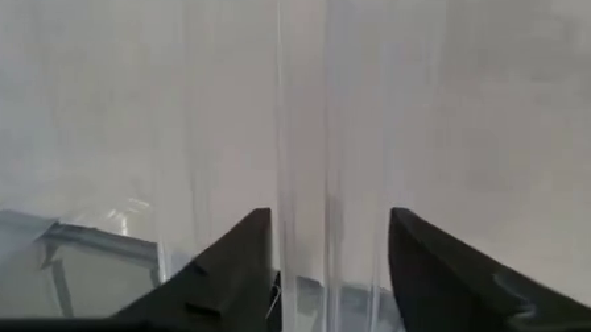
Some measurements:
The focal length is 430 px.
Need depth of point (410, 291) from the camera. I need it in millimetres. 91 millimetres
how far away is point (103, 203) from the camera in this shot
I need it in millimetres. 337 millimetres
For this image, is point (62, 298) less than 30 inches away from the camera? yes
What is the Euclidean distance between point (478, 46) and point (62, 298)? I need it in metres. 0.416 metres
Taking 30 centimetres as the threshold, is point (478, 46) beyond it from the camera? no
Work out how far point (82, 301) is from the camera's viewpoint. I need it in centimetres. 39.7 centimetres
